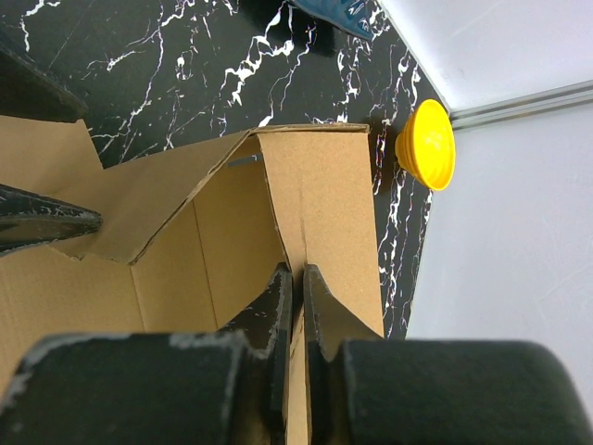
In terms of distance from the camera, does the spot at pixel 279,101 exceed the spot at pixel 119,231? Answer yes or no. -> Yes
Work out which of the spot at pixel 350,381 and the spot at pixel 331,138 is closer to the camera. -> The spot at pixel 350,381
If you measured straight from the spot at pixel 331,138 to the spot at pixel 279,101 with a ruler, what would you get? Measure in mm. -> 243 mm
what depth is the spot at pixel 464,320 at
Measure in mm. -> 549 mm
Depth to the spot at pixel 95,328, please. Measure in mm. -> 245 mm
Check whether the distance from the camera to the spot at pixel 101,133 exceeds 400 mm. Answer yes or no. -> No
